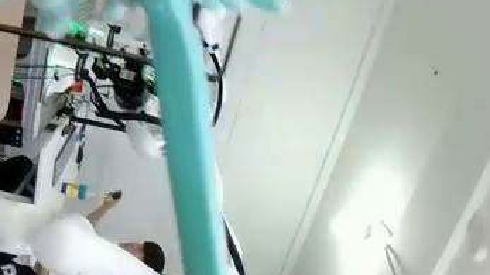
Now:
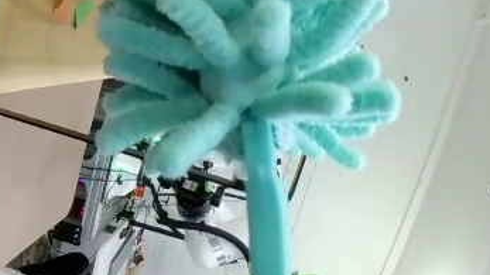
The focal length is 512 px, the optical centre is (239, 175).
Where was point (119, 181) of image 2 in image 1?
[56, 77]
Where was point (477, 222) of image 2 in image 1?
[421, 105]
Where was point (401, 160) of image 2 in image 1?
[343, 43]
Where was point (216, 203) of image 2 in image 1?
[155, 91]
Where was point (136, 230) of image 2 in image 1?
[77, 126]
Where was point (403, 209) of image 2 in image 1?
[345, 92]
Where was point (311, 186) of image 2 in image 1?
[252, 72]
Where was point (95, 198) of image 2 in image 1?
[33, 97]
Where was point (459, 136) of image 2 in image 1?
[401, 19]
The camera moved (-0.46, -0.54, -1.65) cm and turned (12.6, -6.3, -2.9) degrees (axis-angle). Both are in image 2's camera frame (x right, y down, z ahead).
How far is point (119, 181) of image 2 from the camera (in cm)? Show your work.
In image 1: (56, 77)
Lens distortion: too large to triangulate
Estimated depth ≈ 208.7 cm
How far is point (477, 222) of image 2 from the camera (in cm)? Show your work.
In image 1: (421, 105)
Lens distortion: too large to triangulate
Estimated depth ≈ 275.1 cm
